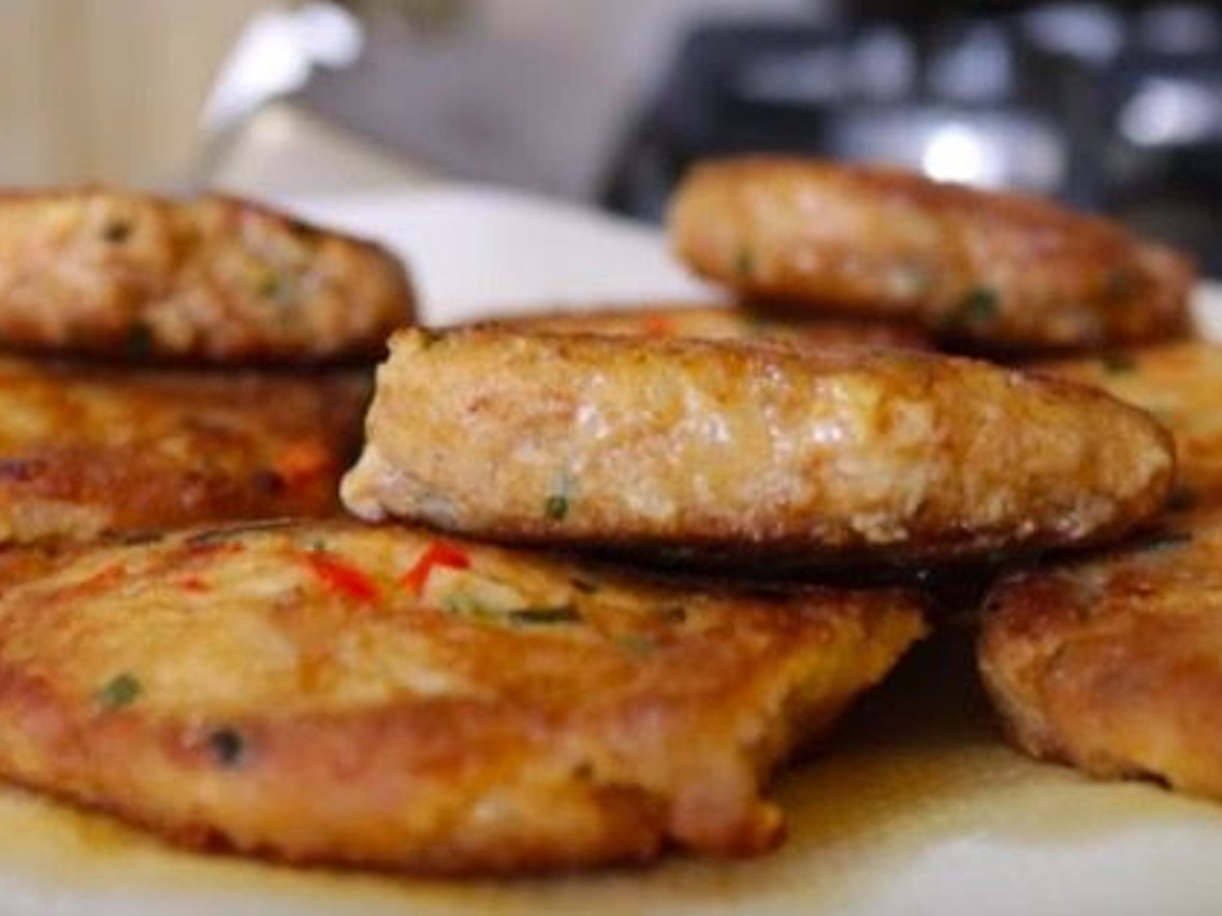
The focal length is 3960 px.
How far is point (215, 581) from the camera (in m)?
0.382
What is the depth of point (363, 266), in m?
0.422
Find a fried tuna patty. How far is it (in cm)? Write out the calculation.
Location: (747, 449)
Opposite edges: (373, 431), (1170, 467)
Size in pixels = √((1170 - 373)² + (467 - 431)²) = 798 px
Actual size ≈ 7.7 cm
Depth = focal length · actual size / size in pixels = 3960 · 7.7 / 798 = 38.2 cm
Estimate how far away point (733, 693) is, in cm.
37.2
